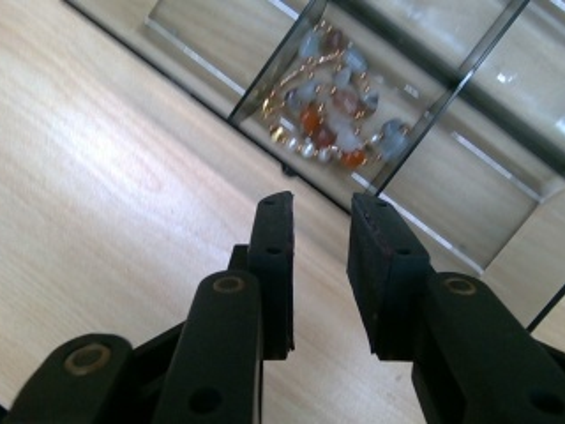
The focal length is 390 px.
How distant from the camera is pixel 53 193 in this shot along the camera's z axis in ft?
0.573

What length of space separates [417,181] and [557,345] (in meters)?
0.093

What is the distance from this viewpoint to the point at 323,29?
0.155 meters

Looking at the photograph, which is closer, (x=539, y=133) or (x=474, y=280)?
(x=474, y=280)

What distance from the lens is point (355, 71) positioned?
15.6cm

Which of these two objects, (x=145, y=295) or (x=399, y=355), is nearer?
(x=399, y=355)

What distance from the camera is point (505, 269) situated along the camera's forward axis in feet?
0.523

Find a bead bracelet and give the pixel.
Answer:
(332, 113)

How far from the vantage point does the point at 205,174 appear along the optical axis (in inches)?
6.59

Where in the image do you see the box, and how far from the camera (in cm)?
(447,98), 15.1 cm

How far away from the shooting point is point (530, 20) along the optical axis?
149 mm

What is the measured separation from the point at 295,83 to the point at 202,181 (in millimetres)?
57

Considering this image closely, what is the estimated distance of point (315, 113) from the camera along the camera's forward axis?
0.525ft

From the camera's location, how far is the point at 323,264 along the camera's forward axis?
166mm

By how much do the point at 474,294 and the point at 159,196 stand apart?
0.449 feet

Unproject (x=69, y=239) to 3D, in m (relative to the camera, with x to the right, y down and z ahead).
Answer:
(-0.097, 0.012, 0.176)

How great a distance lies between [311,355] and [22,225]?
0.475 ft

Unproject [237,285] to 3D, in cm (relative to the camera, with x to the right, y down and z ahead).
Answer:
(-0.8, 1.4, 7.3)

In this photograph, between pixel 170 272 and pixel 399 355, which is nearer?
pixel 399 355
